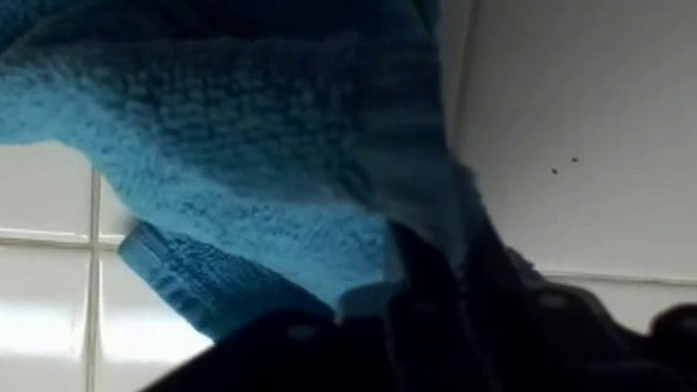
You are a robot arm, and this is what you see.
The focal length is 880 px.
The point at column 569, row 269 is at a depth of 11.9 in.
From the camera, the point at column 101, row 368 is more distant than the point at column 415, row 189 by 5.6 in.
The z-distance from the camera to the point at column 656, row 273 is 12.1 in.
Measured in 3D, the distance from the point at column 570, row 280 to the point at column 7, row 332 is 7.4 in.
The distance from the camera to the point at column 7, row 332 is 11.2 in.
